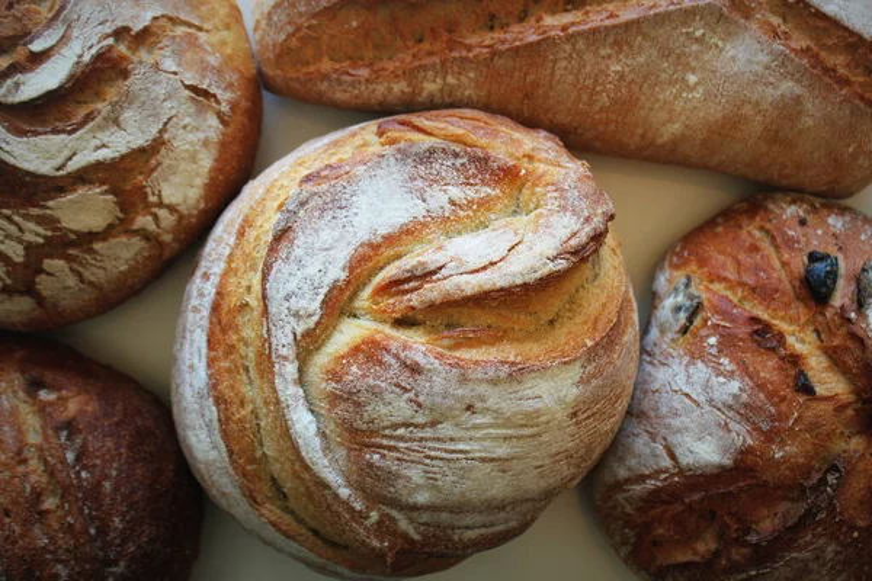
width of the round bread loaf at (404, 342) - 23 centimeters.
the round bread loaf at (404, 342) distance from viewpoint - 51 centimeters.
